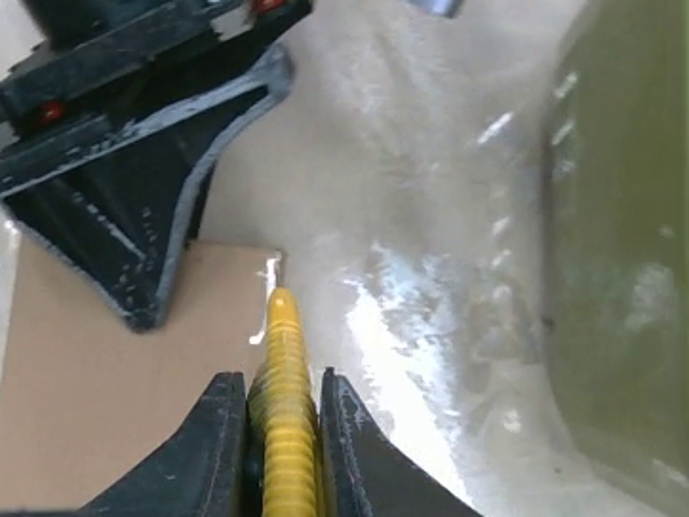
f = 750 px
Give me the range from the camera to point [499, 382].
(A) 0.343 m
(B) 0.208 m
A

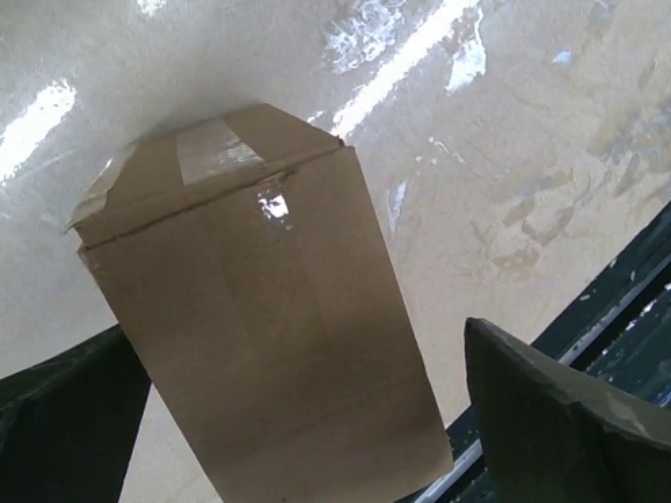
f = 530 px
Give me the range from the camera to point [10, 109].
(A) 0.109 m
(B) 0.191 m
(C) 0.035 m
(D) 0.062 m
B

